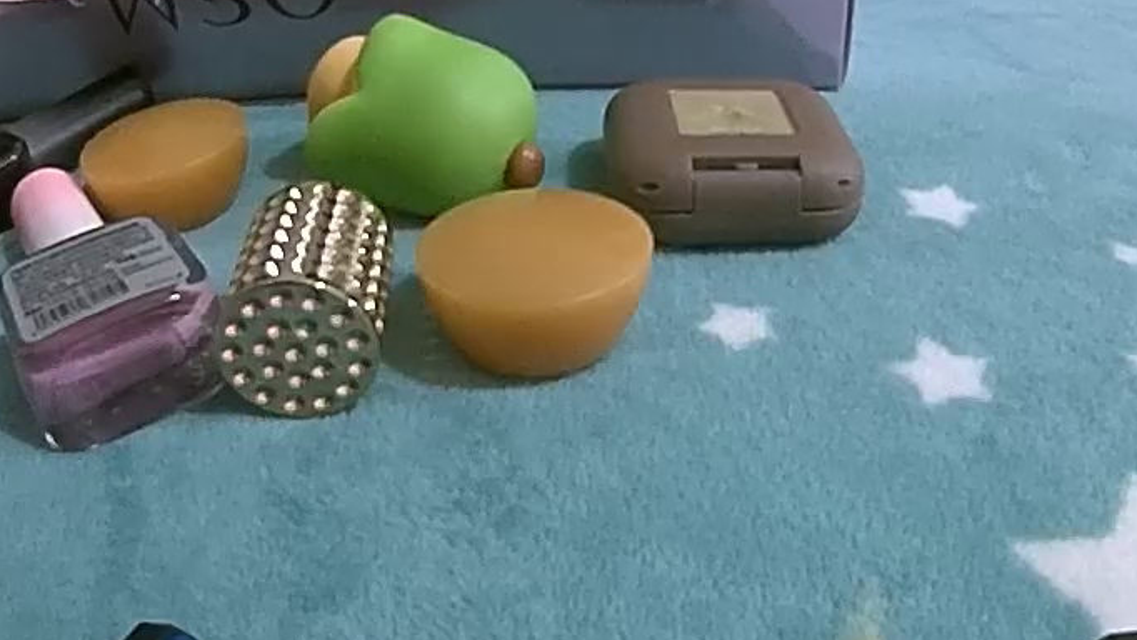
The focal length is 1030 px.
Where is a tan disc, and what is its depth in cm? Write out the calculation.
Pixel: (532, 282)
Endpoints: (419, 283), (644, 283)
Apparent size = 644 - 419 = 225 px
Physical size ~ 3.4 cm
Depth = focal length * physical size / apparent size = 1030 * 3.4 / 225 = 15.6 cm
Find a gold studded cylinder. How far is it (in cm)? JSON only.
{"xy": [309, 282], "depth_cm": 14.0}
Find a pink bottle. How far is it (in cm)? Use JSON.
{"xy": [105, 312], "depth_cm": 13.7}
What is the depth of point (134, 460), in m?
0.140
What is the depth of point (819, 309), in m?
0.174
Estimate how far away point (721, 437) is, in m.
0.147
